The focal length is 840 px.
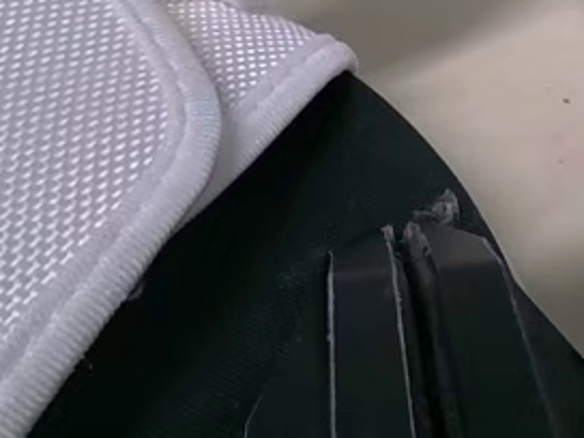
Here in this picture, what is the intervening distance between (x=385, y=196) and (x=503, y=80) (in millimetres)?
45

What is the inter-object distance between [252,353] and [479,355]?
0.031 metres

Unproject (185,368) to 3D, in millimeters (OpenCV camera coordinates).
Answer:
(-11, 16, 91)

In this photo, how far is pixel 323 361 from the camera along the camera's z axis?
2.84 inches

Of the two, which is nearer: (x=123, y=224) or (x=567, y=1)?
(x=123, y=224)

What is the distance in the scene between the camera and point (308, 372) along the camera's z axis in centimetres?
7.1

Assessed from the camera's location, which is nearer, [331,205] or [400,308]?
[400,308]

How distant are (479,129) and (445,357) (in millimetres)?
70

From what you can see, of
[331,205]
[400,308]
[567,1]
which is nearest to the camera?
[400,308]

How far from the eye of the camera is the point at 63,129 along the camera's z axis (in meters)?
0.097

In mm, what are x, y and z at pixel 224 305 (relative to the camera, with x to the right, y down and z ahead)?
(-7, 10, 95)

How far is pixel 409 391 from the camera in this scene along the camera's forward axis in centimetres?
6.6

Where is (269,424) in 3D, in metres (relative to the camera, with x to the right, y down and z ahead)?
(-0.002, 0.016, 0.068)

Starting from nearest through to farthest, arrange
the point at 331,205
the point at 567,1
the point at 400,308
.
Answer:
the point at 400,308
the point at 331,205
the point at 567,1

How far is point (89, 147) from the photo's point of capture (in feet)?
0.311

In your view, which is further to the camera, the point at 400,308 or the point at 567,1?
the point at 567,1

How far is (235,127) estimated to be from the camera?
0.101 m

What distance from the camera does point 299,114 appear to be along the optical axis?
11.0cm

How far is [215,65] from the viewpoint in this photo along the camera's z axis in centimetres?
10.6

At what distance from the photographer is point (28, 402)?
0.264 ft

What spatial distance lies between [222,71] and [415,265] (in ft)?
0.127

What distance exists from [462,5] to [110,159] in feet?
0.263
